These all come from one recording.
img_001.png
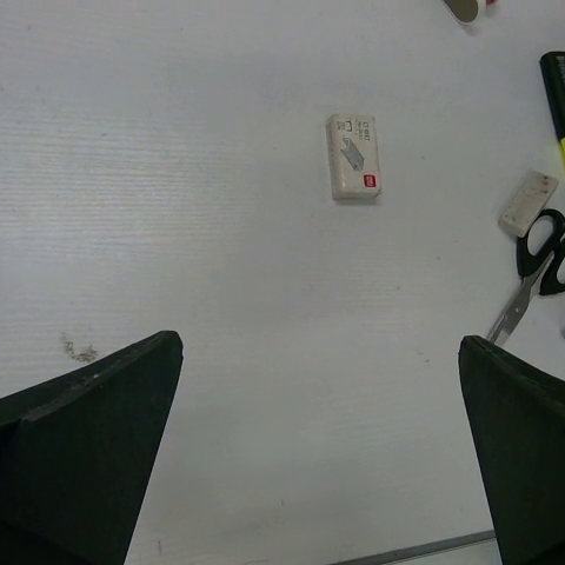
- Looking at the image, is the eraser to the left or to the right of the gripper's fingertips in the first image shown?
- right
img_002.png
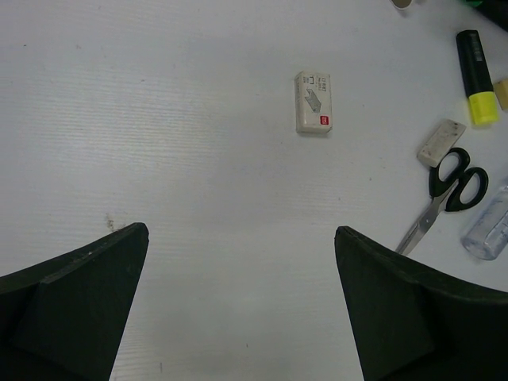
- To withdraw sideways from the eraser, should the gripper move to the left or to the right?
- left
